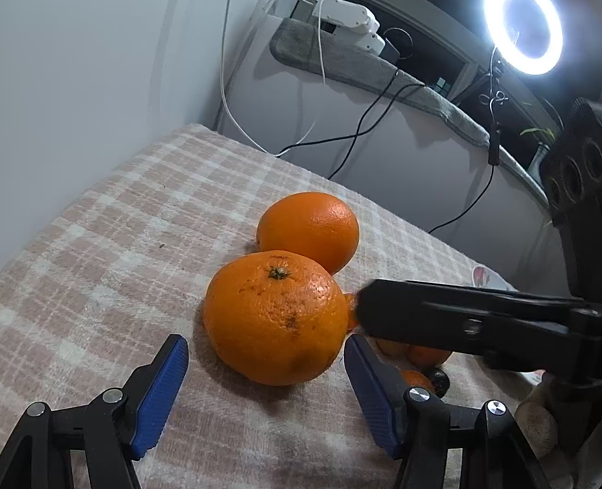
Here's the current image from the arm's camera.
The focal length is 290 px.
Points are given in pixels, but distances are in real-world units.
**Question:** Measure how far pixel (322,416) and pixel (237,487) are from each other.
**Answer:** Roughly 0.062 m in a straight line.

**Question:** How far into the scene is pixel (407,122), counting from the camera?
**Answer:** 0.457 m or so.

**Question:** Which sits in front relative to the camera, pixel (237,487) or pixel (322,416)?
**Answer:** Looks like pixel (237,487).

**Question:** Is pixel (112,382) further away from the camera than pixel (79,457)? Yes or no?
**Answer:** yes

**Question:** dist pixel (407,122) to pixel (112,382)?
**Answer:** Straight line: 0.537 m.

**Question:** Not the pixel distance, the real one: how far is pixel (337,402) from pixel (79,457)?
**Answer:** approx 0.139 m

